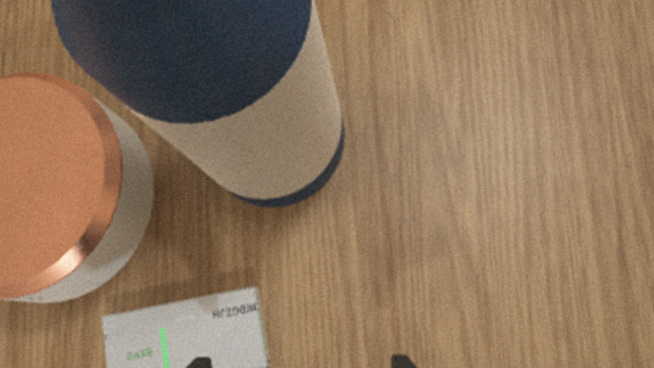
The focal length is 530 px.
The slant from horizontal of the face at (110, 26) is 62 degrees.
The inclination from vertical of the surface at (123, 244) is 0 degrees.
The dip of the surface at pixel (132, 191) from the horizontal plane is 90 degrees.
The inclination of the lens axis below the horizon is 73 degrees.
